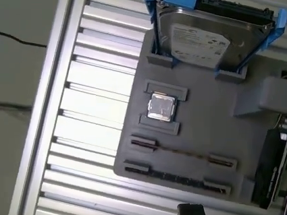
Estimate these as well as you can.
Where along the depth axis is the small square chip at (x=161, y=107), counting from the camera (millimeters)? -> Somewhere near 353mm.
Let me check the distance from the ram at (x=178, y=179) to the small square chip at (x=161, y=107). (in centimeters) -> About 10.0cm apart.
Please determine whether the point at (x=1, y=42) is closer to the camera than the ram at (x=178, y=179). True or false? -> False.
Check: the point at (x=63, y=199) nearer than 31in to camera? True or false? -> True.
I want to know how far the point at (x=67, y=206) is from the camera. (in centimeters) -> The point at (x=67, y=206) sits about 37.7cm away.
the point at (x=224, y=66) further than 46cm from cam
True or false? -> False.
